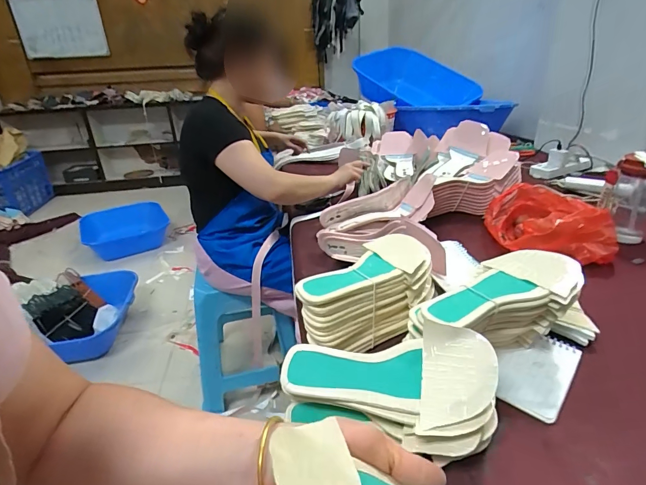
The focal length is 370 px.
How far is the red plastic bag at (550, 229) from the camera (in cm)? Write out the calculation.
Opposite edges: (484, 214), (617, 242)
Actual size: about 30.0 cm
Size in the image = sqrt((617 - 484)^2 + (242 - 214)^2) = 136 px
Distance from the camera = focal length * actual size / size in the image = 370 * 30.0 / 136 = 81.6 cm
